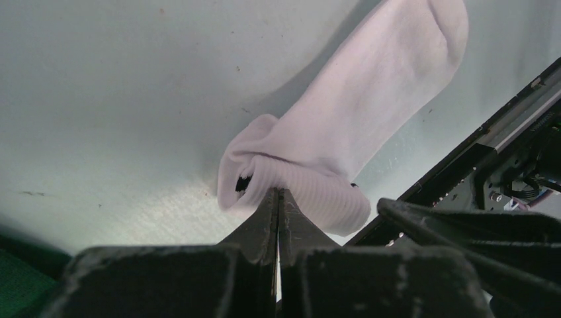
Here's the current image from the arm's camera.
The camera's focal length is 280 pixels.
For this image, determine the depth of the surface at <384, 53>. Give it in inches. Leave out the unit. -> 6.7
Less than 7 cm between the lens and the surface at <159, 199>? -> No.
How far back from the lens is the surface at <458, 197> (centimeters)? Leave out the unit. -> 28.3
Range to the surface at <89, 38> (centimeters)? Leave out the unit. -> 11.2
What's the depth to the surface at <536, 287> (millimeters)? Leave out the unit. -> 95
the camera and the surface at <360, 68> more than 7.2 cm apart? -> Yes.
